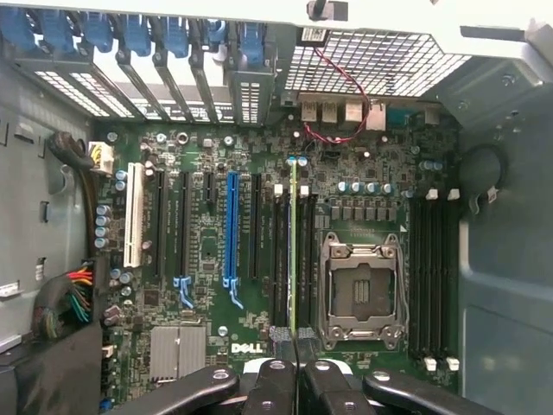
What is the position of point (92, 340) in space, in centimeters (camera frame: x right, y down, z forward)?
(-13.4, 9.5, 24.8)

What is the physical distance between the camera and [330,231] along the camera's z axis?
30.3 centimetres

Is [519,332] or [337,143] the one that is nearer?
[519,332]

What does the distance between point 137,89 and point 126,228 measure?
11.2 cm

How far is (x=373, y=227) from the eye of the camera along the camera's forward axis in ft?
1.00

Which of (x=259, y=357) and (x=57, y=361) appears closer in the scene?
(x=57, y=361)

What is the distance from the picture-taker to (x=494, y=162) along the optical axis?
269mm

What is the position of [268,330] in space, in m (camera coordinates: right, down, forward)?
(-0.007, 0.103, 0.295)

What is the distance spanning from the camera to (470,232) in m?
0.30

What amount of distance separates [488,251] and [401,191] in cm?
8.6

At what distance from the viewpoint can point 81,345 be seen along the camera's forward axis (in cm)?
23.1

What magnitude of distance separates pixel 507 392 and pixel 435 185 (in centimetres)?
17.2

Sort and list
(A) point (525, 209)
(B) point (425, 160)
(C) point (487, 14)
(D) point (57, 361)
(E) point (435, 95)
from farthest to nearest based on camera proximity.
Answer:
1. (B) point (425, 160)
2. (E) point (435, 95)
3. (A) point (525, 209)
4. (D) point (57, 361)
5. (C) point (487, 14)

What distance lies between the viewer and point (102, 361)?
27.6 cm

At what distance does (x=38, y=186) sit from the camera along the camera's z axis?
22.3cm

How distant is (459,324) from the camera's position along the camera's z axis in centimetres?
30.6

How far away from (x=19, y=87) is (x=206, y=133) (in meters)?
0.14

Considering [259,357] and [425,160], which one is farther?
[425,160]

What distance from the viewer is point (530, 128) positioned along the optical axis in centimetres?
23.4

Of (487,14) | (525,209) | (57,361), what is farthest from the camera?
(525,209)

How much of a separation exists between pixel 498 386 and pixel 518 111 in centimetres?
20.5

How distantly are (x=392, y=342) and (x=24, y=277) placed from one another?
287mm

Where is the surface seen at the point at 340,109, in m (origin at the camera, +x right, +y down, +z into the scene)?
(0.055, -0.088, 0.293)
